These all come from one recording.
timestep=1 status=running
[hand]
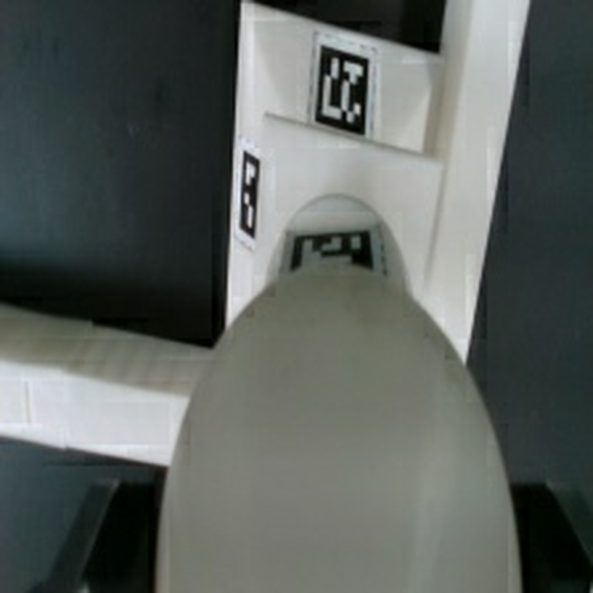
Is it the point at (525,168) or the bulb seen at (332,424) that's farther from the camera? the point at (525,168)
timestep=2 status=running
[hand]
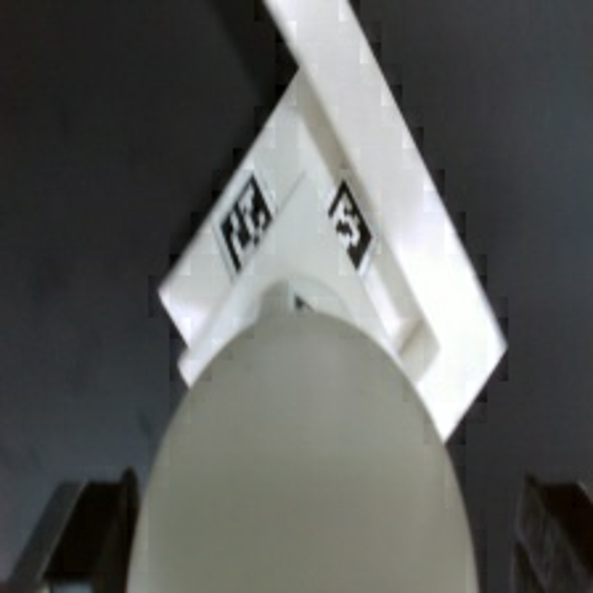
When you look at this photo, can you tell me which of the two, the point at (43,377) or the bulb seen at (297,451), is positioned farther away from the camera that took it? the point at (43,377)
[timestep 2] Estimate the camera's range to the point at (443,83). about 0.192 m
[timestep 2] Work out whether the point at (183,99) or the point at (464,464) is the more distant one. the point at (464,464)
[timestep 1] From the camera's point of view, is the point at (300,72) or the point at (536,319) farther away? the point at (536,319)
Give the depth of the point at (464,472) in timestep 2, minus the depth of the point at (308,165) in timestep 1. 0.090 m
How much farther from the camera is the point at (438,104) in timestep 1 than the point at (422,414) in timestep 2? 0.100 m
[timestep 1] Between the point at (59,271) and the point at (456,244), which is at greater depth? the point at (59,271)
